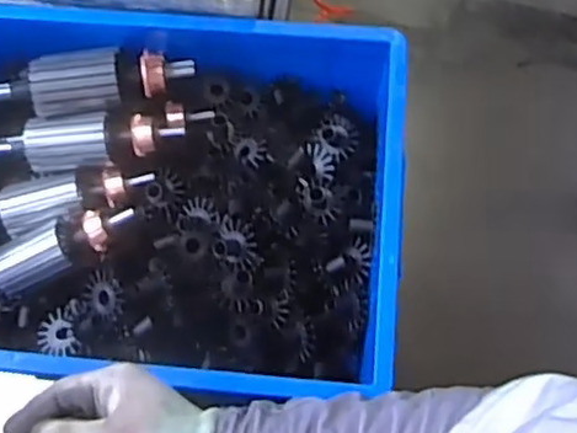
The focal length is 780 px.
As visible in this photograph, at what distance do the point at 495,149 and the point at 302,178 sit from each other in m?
0.783

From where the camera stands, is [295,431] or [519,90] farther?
[519,90]

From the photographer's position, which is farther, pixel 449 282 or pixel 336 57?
pixel 449 282

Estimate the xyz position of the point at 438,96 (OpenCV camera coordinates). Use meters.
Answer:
(0.283, -0.226, 1.474)

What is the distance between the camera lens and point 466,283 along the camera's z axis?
1449 mm

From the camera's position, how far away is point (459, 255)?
146.2 centimetres

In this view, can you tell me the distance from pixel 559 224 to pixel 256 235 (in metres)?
0.825

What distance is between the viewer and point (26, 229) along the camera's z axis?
29.75 inches

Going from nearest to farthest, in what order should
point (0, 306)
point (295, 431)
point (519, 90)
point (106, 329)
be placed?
point (295, 431) < point (106, 329) < point (0, 306) < point (519, 90)

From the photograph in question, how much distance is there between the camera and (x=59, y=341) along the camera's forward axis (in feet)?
2.330

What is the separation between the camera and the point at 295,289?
2.391 ft

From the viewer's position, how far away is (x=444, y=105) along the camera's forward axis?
4.850ft

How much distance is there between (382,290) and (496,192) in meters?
0.838

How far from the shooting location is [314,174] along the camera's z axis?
2.489 ft

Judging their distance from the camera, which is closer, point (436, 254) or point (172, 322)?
point (172, 322)

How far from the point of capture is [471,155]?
1456 mm

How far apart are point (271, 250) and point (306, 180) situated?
0.257ft

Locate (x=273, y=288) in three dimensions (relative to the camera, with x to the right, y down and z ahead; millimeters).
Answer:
(-14, 67, 725)

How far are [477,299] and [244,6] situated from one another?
85.9cm

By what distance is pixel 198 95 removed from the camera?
799mm

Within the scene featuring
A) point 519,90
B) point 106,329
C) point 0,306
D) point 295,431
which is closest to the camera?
point 295,431

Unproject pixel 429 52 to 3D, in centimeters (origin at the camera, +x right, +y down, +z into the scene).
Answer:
(26.7, -31.0, 147.5)

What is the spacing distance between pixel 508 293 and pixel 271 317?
2.638 feet
